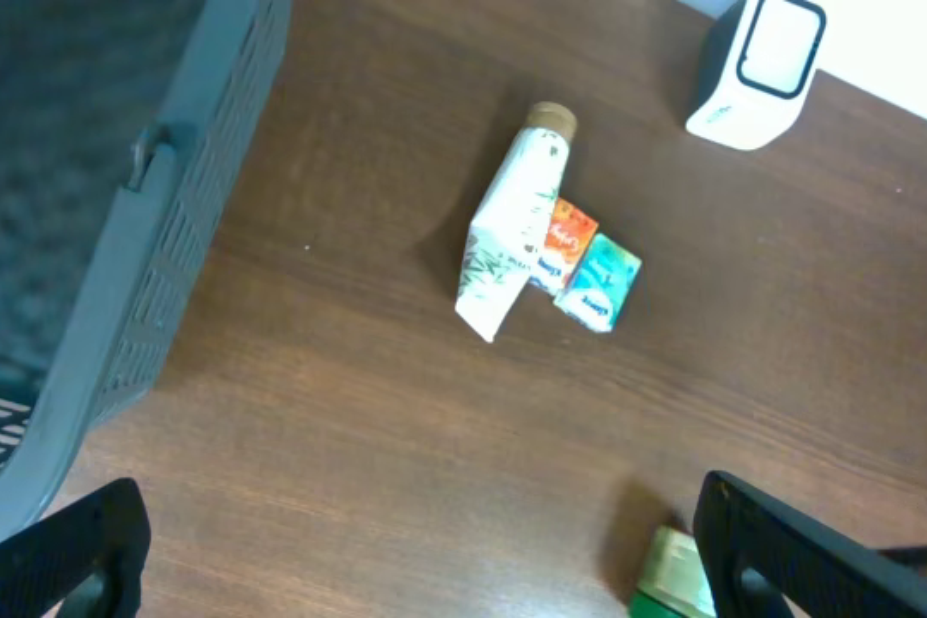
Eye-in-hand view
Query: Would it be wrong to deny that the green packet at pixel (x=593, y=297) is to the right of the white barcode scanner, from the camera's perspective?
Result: no
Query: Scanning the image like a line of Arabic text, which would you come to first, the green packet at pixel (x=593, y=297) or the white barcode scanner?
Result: the white barcode scanner
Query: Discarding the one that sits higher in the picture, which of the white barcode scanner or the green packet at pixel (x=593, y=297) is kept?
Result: the green packet
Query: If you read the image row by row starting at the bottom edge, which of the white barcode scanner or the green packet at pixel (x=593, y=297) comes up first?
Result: the green packet
